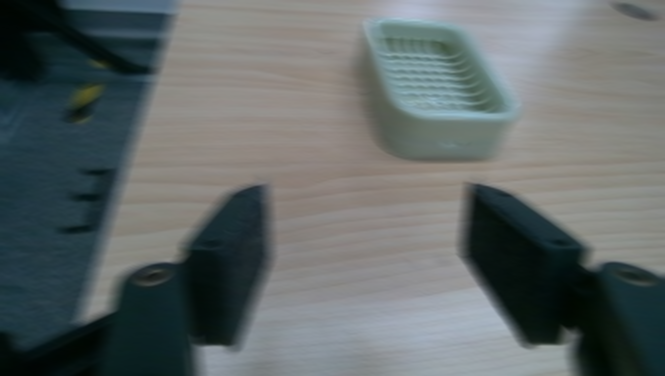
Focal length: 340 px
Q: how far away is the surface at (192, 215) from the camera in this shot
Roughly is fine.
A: The depth is 18 cm.
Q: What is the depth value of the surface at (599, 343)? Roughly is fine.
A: It's about 6 cm away.
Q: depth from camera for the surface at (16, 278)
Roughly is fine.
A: The depth is 85 cm.
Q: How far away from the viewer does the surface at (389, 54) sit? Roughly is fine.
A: Maybe 26 cm.
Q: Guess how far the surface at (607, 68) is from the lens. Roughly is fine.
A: Around 33 cm.
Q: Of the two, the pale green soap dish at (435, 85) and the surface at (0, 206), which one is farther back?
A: Farther: the surface at (0, 206)
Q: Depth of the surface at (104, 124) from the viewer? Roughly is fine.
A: I'd estimate 121 cm.
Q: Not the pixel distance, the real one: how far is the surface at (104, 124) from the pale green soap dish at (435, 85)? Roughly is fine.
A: They're about 132 cm apart.
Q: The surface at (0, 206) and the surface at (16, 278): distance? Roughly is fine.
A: It comes to 27 cm.
